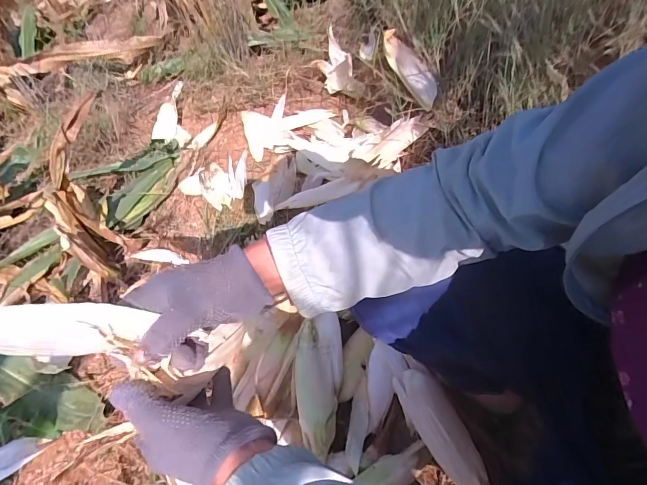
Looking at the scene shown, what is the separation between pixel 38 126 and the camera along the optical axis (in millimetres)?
1553

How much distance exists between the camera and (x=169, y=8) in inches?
56.75

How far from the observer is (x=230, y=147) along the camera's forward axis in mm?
1211

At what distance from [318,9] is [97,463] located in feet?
5.03

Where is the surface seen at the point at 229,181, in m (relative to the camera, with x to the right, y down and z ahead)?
(-0.250, -0.161, 1.031)

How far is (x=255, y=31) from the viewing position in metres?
1.38

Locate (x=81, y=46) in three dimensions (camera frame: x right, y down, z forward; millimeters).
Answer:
(-769, -621, 1236)

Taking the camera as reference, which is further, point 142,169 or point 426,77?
point 142,169

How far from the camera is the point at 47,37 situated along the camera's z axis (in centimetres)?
172.5

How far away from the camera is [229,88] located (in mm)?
1282

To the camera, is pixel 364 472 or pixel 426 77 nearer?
pixel 364 472

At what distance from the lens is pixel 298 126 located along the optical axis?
3.863 feet

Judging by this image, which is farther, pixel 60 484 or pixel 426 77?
pixel 426 77

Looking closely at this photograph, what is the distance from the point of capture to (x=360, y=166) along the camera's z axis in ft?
2.97

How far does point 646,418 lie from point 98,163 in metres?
1.35

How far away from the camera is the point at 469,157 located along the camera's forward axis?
1.038 ft

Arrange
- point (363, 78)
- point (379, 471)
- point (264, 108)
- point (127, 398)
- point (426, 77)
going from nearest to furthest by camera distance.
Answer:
point (127, 398)
point (379, 471)
point (426, 77)
point (363, 78)
point (264, 108)

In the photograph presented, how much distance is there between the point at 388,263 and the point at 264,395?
463 millimetres

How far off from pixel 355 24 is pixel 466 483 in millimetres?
1430

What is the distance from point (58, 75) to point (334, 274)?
1.53 metres

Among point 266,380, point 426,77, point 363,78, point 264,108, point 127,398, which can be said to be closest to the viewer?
point 127,398

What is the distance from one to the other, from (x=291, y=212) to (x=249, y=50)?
76.6cm

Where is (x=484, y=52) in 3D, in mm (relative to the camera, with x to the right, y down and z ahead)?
(357, -420, 862)
